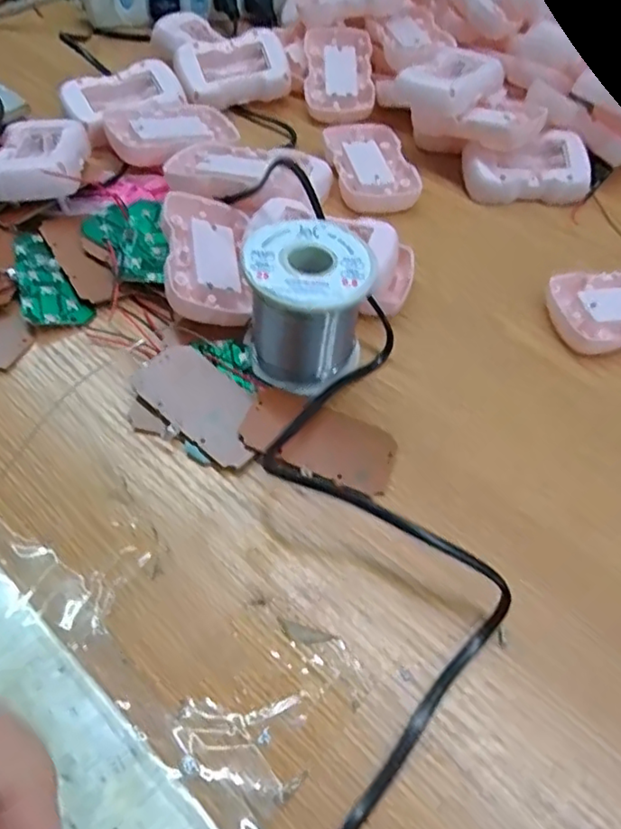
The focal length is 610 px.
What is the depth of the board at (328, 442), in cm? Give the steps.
Endpoints: (245, 414), (392, 471)
True size ≈ 7.5 cm
Size in pixels = √((392 − 245)² + (471 − 414)²) = 158 px
Distance = focal length × true size ÷ size in pixels = 610 × 7.5 ÷ 158 = 29.0 cm
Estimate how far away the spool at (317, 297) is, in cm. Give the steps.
Endpoints: (308, 219), (308, 396)
True size ≈ 8.8 cm
Size in pixels = 396 − 219 = 177 px
Distance = focal length × true size ÷ size in pixels = 610 × 8.8 ÷ 177 = 30.3 cm
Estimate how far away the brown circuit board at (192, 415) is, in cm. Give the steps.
Endpoints: (144, 364), (253, 455)
True size ≈ 7.0 cm
Size in pixels = √((253 − 144)² + (455 − 364)²) = 142 px
Distance = focal length × true size ÷ size in pixels = 610 × 7.0 ÷ 142 = 30.1 cm
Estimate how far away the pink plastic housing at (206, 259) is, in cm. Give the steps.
Endpoints: (202, 196), (206, 324)
True size ≈ 7.3 cm
Size in pixels = √((206 − 202)² + (324 − 196)²) = 128 px
Distance = focal length × true size ÷ size in pixels = 610 × 7.3 ÷ 128 = 34.8 cm
